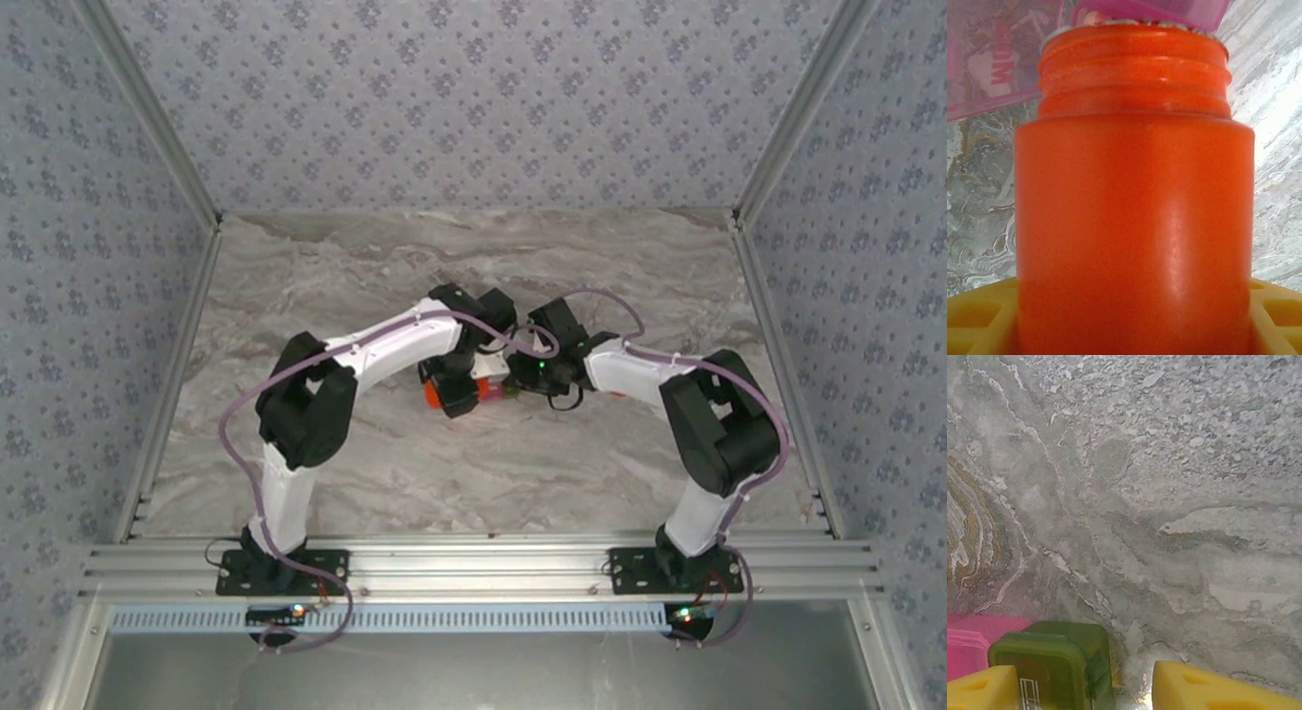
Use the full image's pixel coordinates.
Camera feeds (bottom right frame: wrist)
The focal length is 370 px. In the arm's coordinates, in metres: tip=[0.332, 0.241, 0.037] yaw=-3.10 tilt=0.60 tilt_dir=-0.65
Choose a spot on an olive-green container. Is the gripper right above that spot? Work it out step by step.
Olive-green container: pixel (1062, 677)
Spot straight below the gripper: (1086, 680)
Offset right in the picture ≈ -0.004 m
Offset up in the picture ≈ 0.002 m
Picture right, in the arm's axes = (cos(yaw), sin(yaw)) = (cos(-3.10), sin(-3.10)) = (-0.999, -0.042)
Picture up, in the arm's axes = (-sin(yaw), cos(yaw)) = (0.042, -0.999)
Move = offset right × picture right + offset up × picture up = -0.004 × (-0.999, -0.042) + 0.002 × (0.042, -0.999) = (0.004, -0.002) m
Target = tip + move = (0.332, 0.241) + (0.004, -0.002) = (0.336, 0.239) m
Length of the move = √(0.004² + (-0.002)²) = 0.004 m
Lined up (within 0.02 m)? 0.004 < 0.02, so yes
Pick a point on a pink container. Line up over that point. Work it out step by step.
Pink container: pixel (958, 649)
Spot straight below the gripper: (1086, 680)
Offset right in the picture ≈ -0.041 m
Offset up in the picture ≈ 0.003 m
Picture right, in the arm's axes = (cos(yaw), sin(yaw)) = (cos(-3.10), sin(-3.10)) = (-0.999, -0.042)
Picture up, in the arm's axes = (-sin(yaw), cos(yaw)) = (0.042, -0.999)
Move = offset right × picture right + offset up × picture up = -0.041 × (-0.999, -0.042) + 0.003 × (0.042, -0.999) = (0.041, -0.001) m
Target = tip + move = (0.332, 0.241) + (0.041, -0.001) = (0.373, 0.240) m
Length of the move = √(0.041² + (-0.001)²) = 0.041 m
Lined up before moving (within 0.02 m)? 0.041 ≥ 0.02, so no
